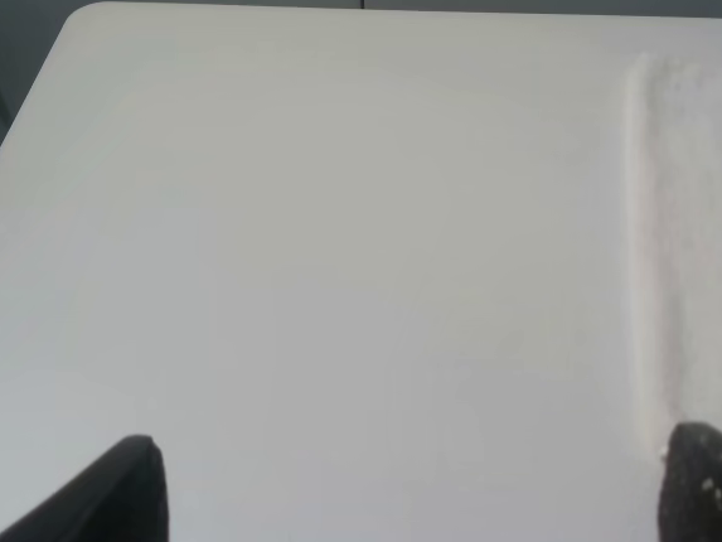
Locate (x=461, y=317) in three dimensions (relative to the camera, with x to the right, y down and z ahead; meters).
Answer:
(0.059, 0.027, 0.449)

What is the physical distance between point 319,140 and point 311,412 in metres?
0.22

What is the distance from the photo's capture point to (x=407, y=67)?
1.993 ft

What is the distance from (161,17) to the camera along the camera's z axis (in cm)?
65.0

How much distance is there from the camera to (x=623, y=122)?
1.847 feet

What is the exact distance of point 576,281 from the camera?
466mm

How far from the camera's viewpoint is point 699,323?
44.6 cm

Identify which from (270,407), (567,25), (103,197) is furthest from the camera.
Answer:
(567,25)

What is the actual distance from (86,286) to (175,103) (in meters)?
0.18

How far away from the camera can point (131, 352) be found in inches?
17.01

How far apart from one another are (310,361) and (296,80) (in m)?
0.26

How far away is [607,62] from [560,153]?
0.403ft

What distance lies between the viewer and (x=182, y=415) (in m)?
0.41

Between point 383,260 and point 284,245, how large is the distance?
0.210 ft

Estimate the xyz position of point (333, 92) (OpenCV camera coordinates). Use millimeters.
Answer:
(-21, -136, 587)

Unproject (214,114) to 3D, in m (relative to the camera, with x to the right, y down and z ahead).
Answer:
(-0.108, -0.116, 0.568)

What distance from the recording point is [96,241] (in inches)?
19.11

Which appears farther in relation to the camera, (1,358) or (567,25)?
(567,25)

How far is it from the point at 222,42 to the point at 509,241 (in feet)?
0.99

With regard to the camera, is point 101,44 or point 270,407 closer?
point 270,407

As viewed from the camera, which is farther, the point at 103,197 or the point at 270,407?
the point at 103,197

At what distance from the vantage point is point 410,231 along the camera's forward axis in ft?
1.62

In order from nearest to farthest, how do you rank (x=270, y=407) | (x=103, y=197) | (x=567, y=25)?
1. (x=270, y=407)
2. (x=103, y=197)
3. (x=567, y=25)
